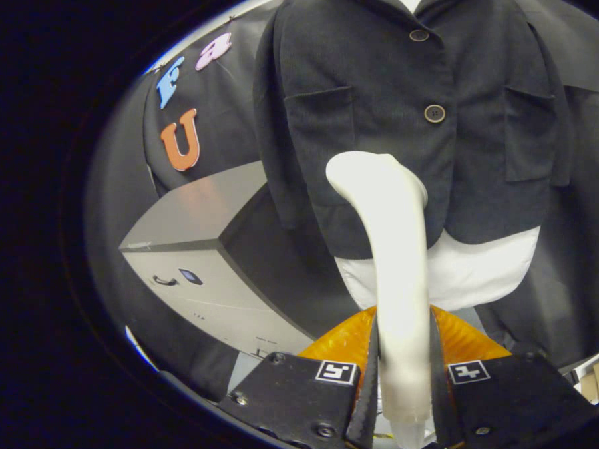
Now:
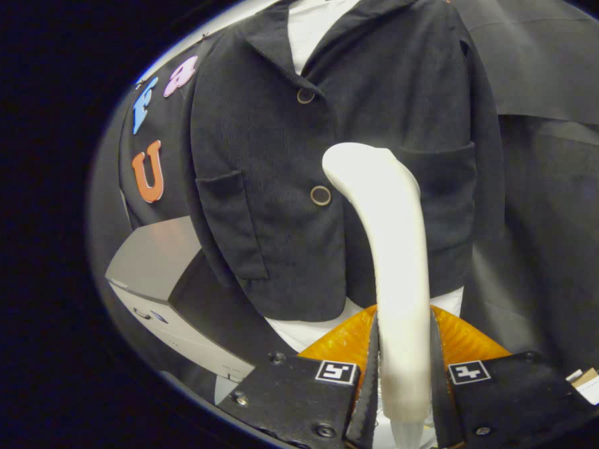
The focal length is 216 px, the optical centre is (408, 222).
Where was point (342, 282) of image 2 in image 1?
[445, 203]
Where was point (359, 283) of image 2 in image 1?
[459, 207]
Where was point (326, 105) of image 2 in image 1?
[441, 43]
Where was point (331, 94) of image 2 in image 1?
[443, 37]
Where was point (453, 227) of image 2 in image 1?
[540, 160]
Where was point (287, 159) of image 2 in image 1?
[404, 79]
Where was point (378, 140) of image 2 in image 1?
[484, 78]
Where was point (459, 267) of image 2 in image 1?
[541, 202]
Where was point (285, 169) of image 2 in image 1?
[401, 87]
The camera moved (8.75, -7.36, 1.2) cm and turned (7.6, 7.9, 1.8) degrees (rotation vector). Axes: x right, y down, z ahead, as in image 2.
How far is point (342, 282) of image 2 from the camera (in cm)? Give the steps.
Match in image 1: (445, 203)
Lens distortion: too large to triangulate
Estimated depth ≈ 24.7 cm
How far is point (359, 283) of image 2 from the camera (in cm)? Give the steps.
Match in image 1: (459, 207)
Lens distortion: too large to triangulate
Estimated depth ≈ 26.4 cm
